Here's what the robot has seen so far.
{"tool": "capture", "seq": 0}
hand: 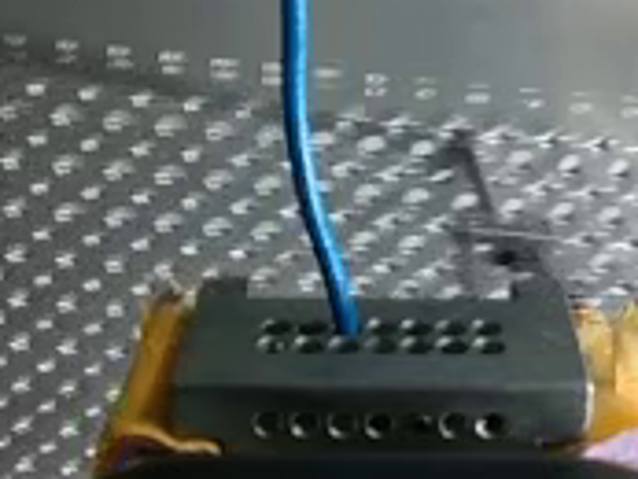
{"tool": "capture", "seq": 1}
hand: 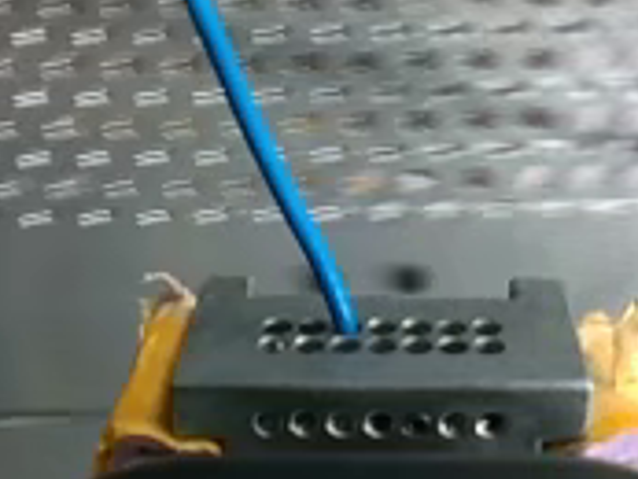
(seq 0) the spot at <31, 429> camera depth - 493 mm
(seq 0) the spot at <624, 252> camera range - 452 mm
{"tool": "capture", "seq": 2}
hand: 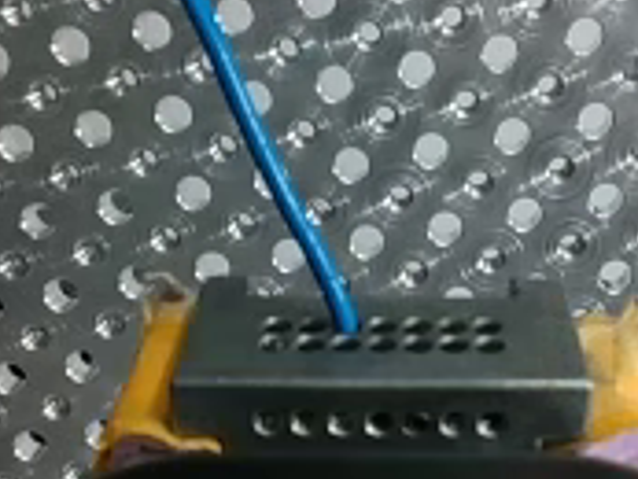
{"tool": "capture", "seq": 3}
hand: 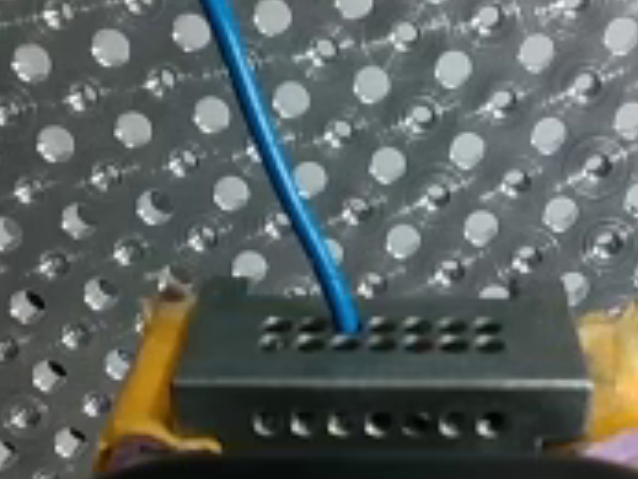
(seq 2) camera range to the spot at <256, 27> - 265 mm
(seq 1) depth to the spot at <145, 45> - 379 mm
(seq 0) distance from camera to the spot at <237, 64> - 432 mm
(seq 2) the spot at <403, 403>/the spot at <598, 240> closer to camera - The spot at <403, 403>
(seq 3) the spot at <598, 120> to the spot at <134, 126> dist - 114 mm
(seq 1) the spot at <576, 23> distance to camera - 375 mm
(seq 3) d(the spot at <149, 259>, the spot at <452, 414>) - 182 mm
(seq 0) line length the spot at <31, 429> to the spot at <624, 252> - 269 mm
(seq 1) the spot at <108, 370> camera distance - 394 mm
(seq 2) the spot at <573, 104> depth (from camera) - 264 mm
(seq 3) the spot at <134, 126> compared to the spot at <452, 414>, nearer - The spot at <452, 414>
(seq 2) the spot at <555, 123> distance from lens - 266 mm
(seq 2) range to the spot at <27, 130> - 277 mm
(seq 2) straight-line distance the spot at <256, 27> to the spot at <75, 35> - 43 mm
